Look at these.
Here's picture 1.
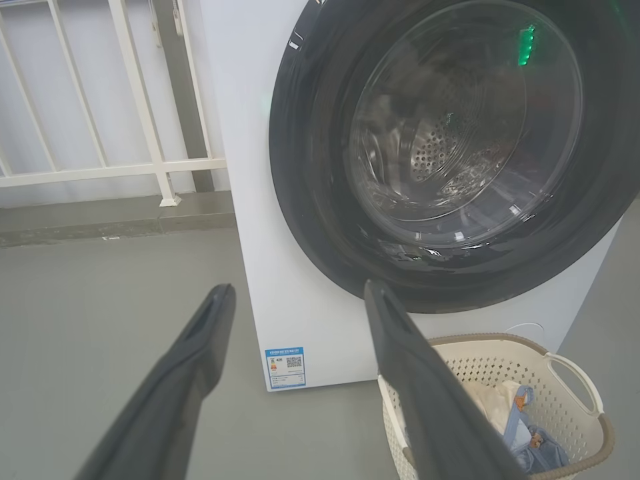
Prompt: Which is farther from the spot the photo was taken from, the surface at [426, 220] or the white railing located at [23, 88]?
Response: The white railing located at [23, 88].

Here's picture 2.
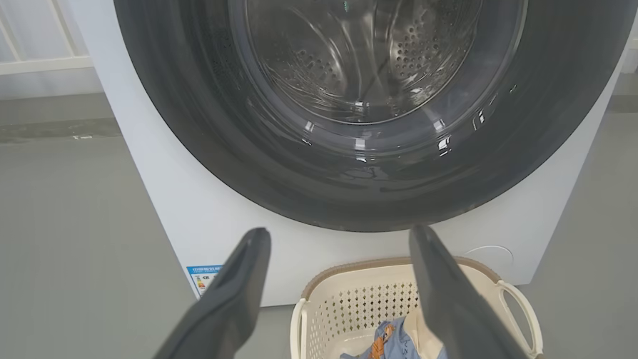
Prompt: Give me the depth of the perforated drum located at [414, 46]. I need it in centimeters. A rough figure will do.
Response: 41 centimetres.

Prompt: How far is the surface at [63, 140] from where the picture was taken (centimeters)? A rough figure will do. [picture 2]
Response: 113 centimetres.

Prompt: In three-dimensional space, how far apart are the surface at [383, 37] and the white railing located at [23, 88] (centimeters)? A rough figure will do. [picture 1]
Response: 108 centimetres.

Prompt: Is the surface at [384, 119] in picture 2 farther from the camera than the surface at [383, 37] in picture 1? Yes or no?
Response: Yes.

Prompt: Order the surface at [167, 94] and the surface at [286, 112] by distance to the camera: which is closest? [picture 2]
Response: The surface at [167, 94].

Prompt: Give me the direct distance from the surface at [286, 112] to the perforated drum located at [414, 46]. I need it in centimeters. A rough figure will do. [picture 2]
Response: 17 centimetres.

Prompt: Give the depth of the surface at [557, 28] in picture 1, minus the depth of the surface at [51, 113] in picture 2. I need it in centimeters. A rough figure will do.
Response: -75 centimetres.

